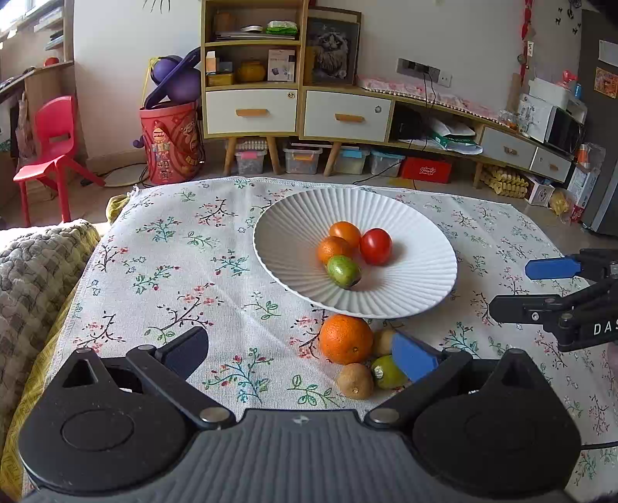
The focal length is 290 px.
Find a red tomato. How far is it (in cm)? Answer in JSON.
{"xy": [376, 243], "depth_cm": 29.2}
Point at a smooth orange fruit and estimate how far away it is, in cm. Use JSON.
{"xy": [346, 337], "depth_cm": 20.2}
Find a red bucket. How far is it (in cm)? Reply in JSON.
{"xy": [168, 126], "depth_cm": 97.9}
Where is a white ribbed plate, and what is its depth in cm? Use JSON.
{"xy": [419, 274], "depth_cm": 27.3}
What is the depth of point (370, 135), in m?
1.119
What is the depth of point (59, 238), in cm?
27.2
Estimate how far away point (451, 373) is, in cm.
7.6
